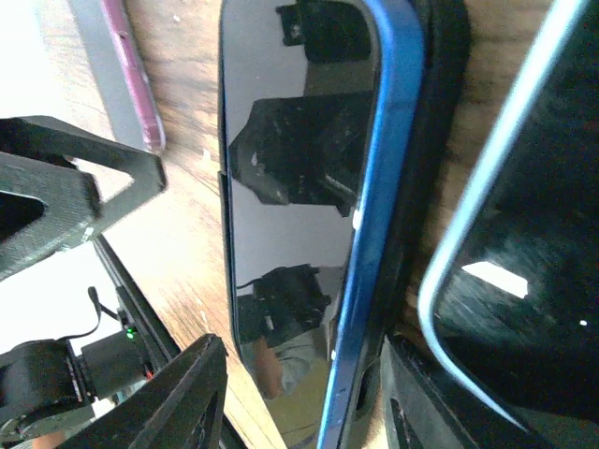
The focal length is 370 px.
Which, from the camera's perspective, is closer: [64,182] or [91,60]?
[64,182]

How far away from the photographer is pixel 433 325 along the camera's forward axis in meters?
0.075

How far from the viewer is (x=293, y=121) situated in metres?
0.082

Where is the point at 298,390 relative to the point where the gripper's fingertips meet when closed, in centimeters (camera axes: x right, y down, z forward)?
(-0.1, 1.9, 2.2)

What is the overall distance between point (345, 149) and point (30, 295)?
726mm

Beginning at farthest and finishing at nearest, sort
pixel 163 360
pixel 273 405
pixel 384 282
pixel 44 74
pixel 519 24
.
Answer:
pixel 44 74, pixel 163 360, pixel 273 405, pixel 384 282, pixel 519 24

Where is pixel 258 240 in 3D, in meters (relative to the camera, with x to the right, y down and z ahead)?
(-0.012, 0.005, 0.112)

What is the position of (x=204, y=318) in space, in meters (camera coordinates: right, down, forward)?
(-0.060, 0.061, 0.235)

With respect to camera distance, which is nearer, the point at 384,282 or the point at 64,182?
the point at 384,282

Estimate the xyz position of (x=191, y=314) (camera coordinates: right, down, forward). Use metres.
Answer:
(-0.076, 0.064, 0.259)

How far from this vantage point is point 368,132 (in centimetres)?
6.7

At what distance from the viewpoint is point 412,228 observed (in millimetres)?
79

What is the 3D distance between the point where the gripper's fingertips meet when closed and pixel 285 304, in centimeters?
1.7

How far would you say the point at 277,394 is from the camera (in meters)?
0.134

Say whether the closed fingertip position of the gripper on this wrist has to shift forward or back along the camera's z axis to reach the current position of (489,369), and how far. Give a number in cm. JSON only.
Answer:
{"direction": "back", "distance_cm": 2.9}

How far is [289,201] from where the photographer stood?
0.302 feet

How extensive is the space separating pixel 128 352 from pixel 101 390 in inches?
1.73

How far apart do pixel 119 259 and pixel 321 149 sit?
0.465 m

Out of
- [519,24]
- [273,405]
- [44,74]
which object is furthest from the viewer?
[44,74]

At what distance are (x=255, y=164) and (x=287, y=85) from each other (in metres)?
0.026

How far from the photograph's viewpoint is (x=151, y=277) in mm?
330

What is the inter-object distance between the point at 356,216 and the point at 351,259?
10mm

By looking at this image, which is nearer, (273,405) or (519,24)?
(519,24)

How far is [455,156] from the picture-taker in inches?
2.86

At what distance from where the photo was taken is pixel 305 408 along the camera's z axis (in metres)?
0.117

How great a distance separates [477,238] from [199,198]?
14.8 cm

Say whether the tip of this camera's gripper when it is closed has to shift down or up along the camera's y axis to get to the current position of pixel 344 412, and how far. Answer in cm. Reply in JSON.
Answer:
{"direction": "down", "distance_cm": 2.1}
